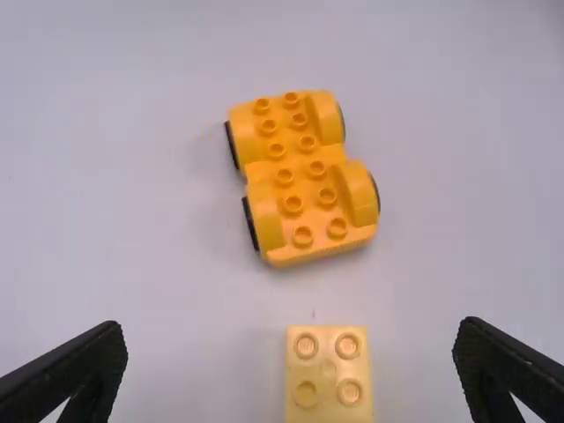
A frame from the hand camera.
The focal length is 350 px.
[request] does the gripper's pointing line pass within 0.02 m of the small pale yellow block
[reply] nope
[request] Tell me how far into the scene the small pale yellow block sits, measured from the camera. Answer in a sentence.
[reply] The camera is 0.127 m from the small pale yellow block.
